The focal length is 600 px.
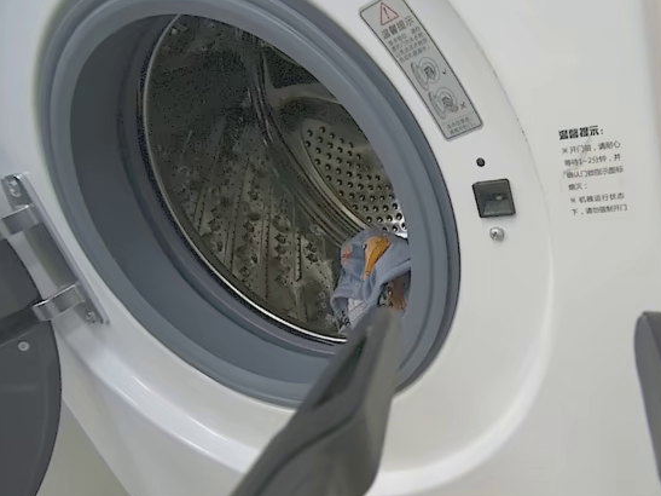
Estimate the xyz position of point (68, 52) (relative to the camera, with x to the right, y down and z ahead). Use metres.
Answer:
(-0.161, -0.124, 0.424)

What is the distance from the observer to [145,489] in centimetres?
65.8

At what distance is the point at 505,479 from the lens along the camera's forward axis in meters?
0.388

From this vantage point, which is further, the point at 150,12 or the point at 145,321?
the point at 145,321

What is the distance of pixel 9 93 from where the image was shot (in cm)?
48.0

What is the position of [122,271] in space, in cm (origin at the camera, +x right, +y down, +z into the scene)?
(-15.6, 1.8, 52.2)

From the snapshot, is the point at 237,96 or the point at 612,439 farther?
the point at 237,96

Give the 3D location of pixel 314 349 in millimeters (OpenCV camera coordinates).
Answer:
(-11, 88, 542)

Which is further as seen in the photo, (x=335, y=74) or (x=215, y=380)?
(x=215, y=380)

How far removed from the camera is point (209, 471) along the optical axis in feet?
1.891

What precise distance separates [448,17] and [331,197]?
20.07 inches

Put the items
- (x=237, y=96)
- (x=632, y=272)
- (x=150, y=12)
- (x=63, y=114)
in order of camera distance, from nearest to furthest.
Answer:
(x=632, y=272)
(x=150, y=12)
(x=63, y=114)
(x=237, y=96)

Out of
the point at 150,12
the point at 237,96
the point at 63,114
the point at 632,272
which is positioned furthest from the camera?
the point at 237,96

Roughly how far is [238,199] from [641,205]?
1.768 feet

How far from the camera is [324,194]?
2.572 feet

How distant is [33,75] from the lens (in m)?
0.458

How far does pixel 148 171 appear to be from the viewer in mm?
552

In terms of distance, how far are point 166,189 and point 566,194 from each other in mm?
386

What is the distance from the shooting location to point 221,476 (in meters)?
0.570

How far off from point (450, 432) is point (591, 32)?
0.292 metres

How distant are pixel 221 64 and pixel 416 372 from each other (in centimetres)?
43.0

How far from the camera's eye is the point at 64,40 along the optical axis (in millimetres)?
423

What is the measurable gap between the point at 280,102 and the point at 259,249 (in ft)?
0.589
